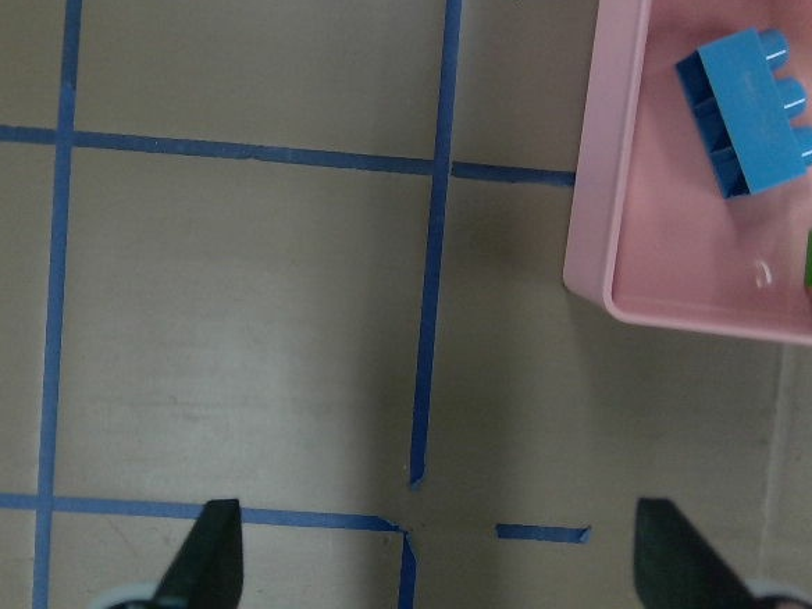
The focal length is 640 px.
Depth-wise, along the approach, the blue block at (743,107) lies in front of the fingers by 9.6 in.
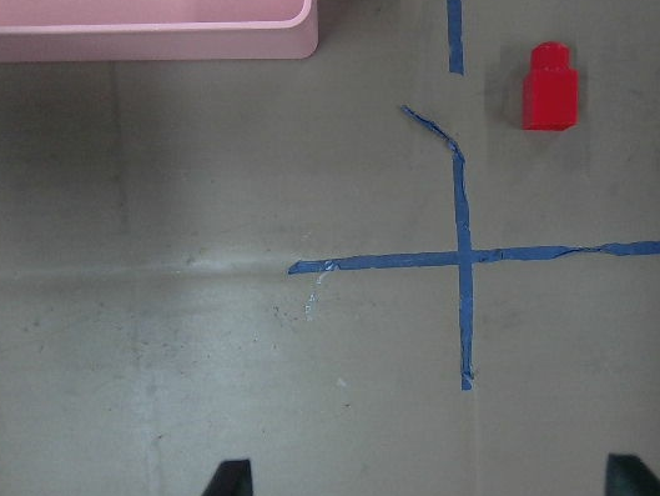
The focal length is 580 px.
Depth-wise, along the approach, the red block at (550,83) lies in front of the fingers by 9.9 in.
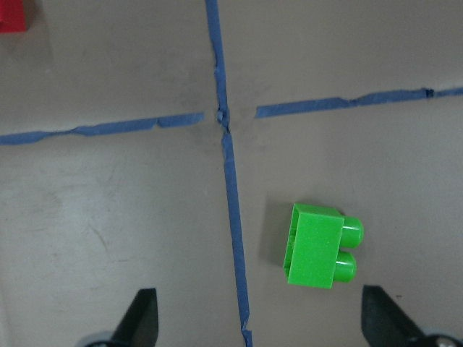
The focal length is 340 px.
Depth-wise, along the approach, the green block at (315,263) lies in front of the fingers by 4.6 in.
